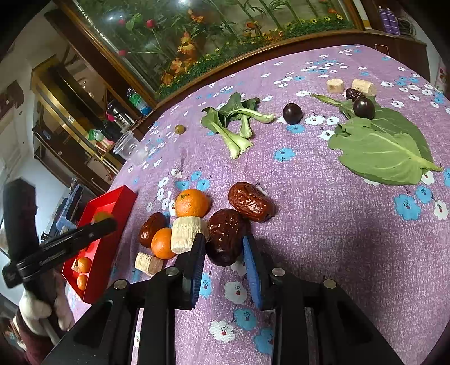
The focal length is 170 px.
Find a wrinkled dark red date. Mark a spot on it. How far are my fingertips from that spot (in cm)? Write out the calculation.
Where the fingertips would meet: at (223, 241), depth: about 12.9 cm
Wrinkled dark red date: at (246, 198), depth: about 14.2 cm
Forward = object depth - fingertip depth = 14.2 - 12.9 = 1.3 cm
Right of the fingertips: about 1.8 cm
Down from the fingertips: about -3.3 cm
Straight-line distance = sqrt(forward^2 + right^2 + down^2) = sqrt(1.3^2 + 1.8^2 + (-3.3)^2) = 4.0 cm
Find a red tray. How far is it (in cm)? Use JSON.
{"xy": [117, 202], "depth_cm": 28.0}
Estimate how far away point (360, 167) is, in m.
0.115
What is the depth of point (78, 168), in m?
2.733
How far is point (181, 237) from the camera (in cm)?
14.6
